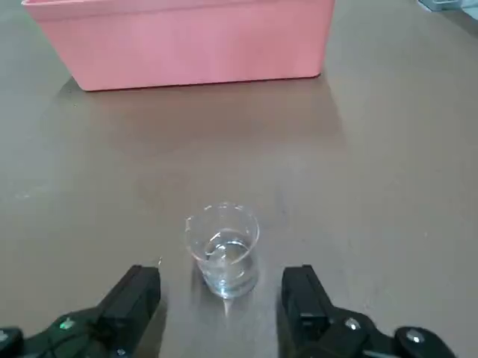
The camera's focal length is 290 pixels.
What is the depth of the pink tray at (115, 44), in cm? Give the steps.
Actual size: about 29.8 cm
Opposite edges: (52, 45), (325, 45)
Size in the image = 325 - 52 = 273 px
Depth = focal length * actual size / size in the image = 290 * 29.8 / 273 = 31.7 cm
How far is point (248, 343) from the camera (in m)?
0.16
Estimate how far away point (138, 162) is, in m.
0.27
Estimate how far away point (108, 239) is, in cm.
21.0
